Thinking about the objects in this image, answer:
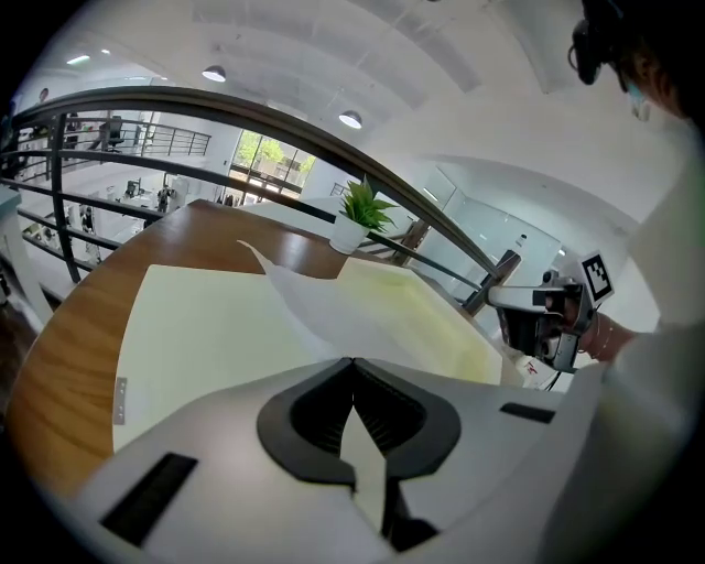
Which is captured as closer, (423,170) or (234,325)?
(234,325)

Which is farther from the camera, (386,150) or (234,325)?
(386,150)

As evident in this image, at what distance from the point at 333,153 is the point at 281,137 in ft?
0.49

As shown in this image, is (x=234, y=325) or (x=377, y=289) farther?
(x=377, y=289)

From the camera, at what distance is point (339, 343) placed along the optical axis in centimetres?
20.1

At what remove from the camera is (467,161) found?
6.153 feet

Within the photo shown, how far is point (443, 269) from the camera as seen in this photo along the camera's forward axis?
910 mm

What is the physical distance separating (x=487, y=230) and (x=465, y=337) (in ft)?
13.00

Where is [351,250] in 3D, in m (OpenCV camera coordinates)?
(0.004, -0.084, 0.468)

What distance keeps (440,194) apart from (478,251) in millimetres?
3333

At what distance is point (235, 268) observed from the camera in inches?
8.54

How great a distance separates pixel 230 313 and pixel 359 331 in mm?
167

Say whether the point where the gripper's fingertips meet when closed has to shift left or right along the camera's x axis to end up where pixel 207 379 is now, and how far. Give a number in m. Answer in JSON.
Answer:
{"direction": "left", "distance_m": 0.127}

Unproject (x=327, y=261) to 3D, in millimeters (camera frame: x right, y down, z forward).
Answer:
(-53, -42, 380)

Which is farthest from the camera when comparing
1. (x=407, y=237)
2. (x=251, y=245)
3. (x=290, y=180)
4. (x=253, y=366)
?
(x=290, y=180)

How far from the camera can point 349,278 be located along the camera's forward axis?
330 mm

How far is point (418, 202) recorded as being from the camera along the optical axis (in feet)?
1.87

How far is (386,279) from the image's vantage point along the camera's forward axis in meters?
0.37

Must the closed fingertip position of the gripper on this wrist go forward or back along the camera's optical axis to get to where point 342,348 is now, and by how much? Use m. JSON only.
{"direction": "forward", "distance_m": 0.085}

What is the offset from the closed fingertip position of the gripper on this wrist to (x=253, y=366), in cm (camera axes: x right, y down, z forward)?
(-9.9, 2.8, 2.4)

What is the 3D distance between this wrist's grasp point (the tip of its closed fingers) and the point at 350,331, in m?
0.12

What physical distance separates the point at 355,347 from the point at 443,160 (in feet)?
11.12

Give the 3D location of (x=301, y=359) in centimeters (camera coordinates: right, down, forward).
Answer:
(-5.2, 8.5, 16.3)

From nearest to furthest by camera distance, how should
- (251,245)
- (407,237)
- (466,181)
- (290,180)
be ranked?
(251,245) → (407,237) → (466,181) → (290,180)

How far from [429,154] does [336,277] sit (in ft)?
10.98

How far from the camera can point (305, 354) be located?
170 mm

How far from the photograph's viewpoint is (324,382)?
0.243 feet
